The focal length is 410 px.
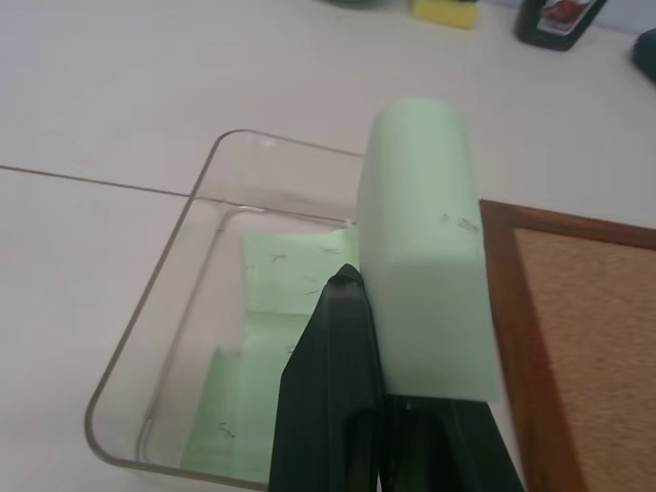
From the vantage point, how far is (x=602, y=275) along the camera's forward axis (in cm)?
25.2

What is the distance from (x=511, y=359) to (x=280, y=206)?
0.151 metres

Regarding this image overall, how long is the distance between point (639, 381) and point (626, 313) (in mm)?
44

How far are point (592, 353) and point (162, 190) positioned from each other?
254 millimetres

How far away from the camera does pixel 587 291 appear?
0.794 feet

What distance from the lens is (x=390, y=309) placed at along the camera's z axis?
0.068 m

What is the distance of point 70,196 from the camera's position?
0.213m

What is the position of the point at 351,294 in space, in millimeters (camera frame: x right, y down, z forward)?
(4, 8, 73)

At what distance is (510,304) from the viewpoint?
0.743 feet

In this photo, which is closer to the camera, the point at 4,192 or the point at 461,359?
the point at 461,359

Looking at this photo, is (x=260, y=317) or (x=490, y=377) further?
(x=260, y=317)

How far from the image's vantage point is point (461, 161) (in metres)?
0.079

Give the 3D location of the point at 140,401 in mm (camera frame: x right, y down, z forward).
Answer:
(-75, 61, 161)

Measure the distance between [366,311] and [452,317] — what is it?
0.014 meters

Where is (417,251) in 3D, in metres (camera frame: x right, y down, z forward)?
(0.015, 0.000, 0.068)

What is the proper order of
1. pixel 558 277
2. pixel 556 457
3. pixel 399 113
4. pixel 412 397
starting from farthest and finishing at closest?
1. pixel 558 277
2. pixel 556 457
3. pixel 399 113
4. pixel 412 397

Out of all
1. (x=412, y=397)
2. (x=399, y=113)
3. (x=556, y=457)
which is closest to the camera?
(x=412, y=397)

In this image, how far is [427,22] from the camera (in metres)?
0.460

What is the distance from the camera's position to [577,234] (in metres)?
0.271

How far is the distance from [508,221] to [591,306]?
0.071 metres

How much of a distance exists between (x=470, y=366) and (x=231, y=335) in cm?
14.3

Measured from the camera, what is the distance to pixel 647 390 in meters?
0.208

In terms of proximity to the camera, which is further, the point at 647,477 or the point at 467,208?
the point at 647,477
